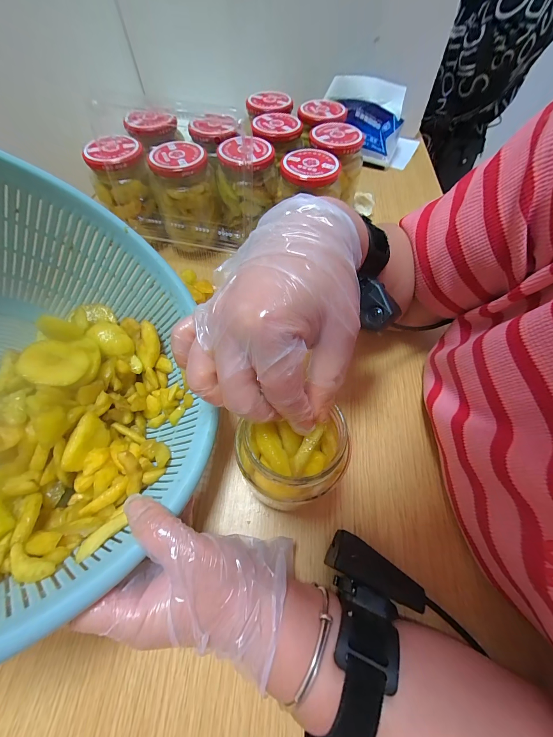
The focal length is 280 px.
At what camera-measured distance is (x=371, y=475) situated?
0.273 meters

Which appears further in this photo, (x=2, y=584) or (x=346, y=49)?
(x=346, y=49)

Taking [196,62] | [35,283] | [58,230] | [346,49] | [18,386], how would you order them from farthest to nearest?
[346,49] > [196,62] > [35,283] > [58,230] > [18,386]

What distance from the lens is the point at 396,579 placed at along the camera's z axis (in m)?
0.205

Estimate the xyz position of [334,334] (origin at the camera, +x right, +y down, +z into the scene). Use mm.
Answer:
(31, -17, 152)

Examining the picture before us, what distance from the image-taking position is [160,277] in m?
0.271

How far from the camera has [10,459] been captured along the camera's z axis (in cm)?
21.0

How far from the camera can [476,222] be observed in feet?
0.757

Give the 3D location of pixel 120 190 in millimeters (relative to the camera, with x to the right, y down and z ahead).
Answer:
(-200, -224, 362)

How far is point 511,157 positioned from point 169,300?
0.296 metres

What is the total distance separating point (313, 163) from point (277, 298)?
0.301 m

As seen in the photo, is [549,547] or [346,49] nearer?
[549,547]

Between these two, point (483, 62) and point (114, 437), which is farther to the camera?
point (483, 62)

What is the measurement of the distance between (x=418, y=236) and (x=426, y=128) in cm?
79.8

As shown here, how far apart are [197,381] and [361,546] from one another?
18.8cm

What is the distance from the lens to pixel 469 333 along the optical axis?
0.277m

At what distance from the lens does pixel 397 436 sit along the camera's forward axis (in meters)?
0.296

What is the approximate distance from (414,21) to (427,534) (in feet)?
2.696

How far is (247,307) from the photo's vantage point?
0.133m

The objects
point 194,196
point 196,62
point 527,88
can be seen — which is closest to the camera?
point 194,196

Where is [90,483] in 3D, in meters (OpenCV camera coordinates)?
(-0.154, 0.097, 0.222)

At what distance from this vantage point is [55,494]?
0.222 metres

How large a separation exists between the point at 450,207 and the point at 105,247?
315 millimetres
